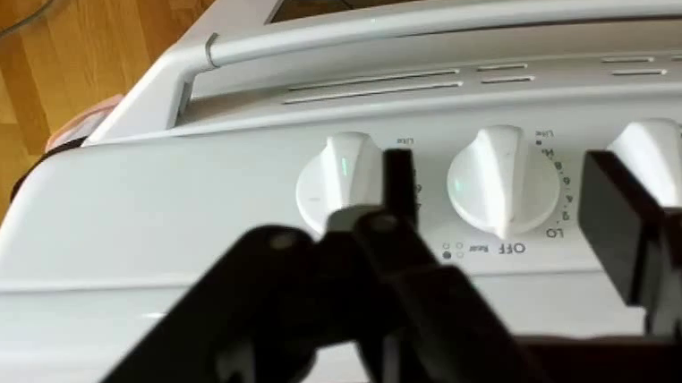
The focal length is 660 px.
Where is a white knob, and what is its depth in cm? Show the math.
Position in the image: (503, 181)
Edge pixels: (465, 148), (541, 224)
Size in the image = sqrt((541 - 465)^2 + (224 - 148)^2) = 107 px
Physical size ≈ 4.7 cm
Depth = focal length * physical size / size in the image = 660 * 4.7 / 107 = 29.0 cm
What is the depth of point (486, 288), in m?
0.283
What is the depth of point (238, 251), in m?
0.115
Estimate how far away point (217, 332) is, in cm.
9.5
